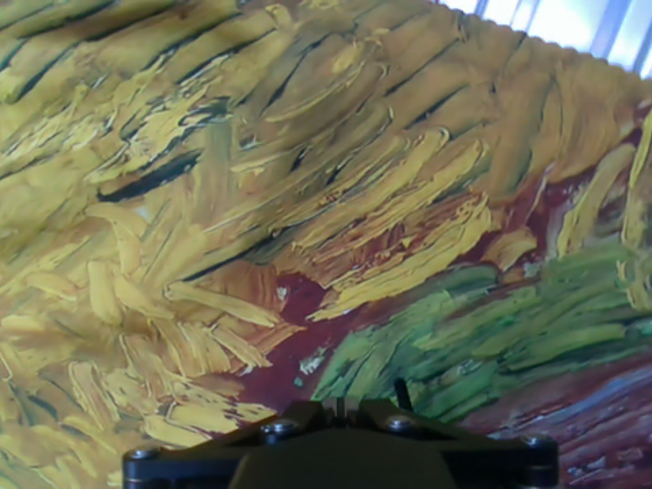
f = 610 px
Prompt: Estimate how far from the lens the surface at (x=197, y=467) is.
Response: Approximately 4.3in.

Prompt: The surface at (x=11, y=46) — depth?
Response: Approximately 12.6in.

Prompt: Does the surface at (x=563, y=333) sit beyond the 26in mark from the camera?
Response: No.

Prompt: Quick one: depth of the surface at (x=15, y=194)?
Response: Approximately 12.9in.

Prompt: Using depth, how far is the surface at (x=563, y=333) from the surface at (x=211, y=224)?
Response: Approximately 7.3in.

